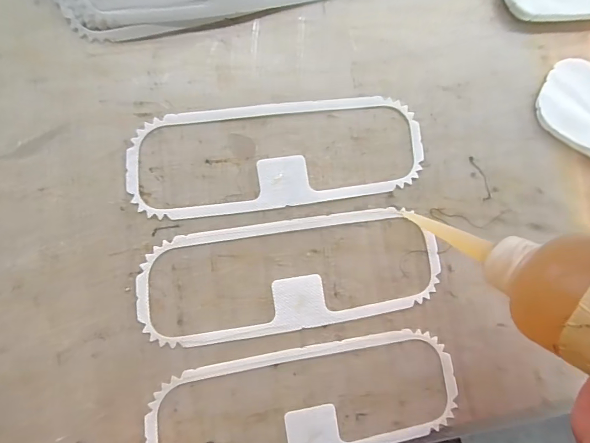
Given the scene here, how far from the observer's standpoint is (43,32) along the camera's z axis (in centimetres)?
22.9

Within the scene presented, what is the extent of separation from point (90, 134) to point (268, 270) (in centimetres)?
13.8

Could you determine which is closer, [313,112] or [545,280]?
[545,280]

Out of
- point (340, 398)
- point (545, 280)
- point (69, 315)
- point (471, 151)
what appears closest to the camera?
point (545, 280)

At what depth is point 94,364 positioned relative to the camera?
21.6 centimetres

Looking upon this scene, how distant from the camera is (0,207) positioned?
0.709ft

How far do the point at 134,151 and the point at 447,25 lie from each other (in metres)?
0.236

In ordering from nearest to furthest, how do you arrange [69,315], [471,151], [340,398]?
[69,315], [340,398], [471,151]

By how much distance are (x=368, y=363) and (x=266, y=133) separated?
0.532ft

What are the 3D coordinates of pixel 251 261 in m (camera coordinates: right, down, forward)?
(-0.028, 0.025, 0.243)

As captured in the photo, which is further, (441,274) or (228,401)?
(441,274)

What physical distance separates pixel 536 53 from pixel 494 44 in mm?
33

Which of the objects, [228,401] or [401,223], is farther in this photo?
[401,223]

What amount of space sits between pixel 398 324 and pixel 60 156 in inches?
9.29

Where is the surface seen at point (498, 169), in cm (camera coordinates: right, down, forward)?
(14.3, -3.7, 27.9)

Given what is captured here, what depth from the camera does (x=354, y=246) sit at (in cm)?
25.5

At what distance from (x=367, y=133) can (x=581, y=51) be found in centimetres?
18.2

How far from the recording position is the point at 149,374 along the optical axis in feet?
0.728

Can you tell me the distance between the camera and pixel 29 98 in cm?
22.4

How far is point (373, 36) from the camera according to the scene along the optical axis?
27.3 centimetres

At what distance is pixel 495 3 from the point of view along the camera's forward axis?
294mm

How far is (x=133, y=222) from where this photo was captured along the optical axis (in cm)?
22.9

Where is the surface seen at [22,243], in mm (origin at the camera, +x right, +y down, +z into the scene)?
(-159, 13, 216)
